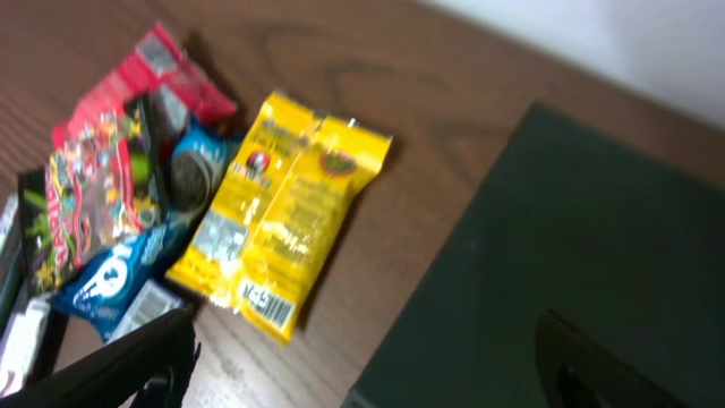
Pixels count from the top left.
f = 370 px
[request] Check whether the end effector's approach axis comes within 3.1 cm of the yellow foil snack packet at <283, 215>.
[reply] nope
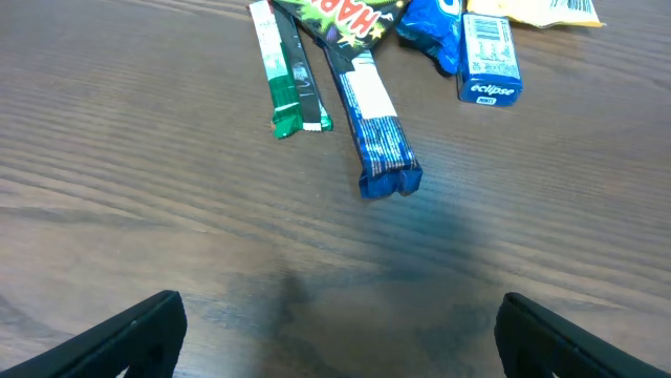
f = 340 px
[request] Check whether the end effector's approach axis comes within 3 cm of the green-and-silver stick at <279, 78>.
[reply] nope
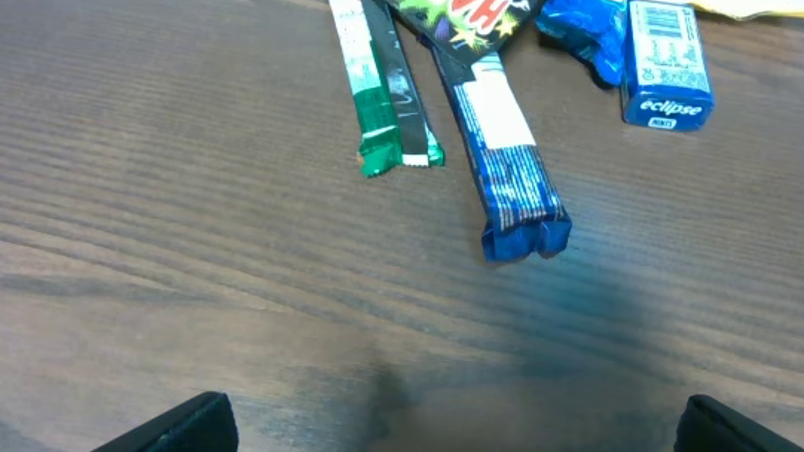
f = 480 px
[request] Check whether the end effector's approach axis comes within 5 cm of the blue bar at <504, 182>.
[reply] yep
